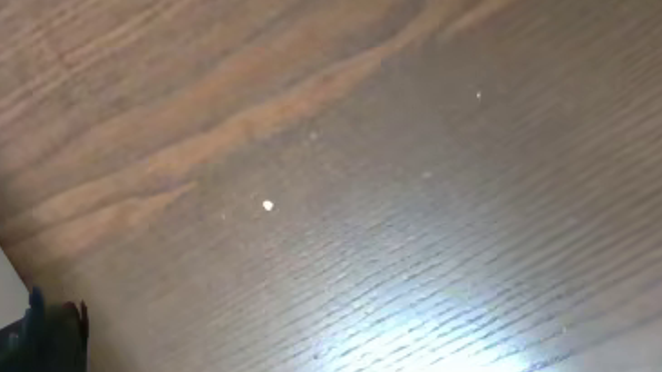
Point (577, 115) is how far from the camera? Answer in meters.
0.263 m
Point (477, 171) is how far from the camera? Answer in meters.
0.275 m
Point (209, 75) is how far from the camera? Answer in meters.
0.291 m
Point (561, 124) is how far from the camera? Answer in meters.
0.265 m
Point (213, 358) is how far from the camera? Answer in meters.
0.313 m
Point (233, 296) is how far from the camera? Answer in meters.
0.306 m
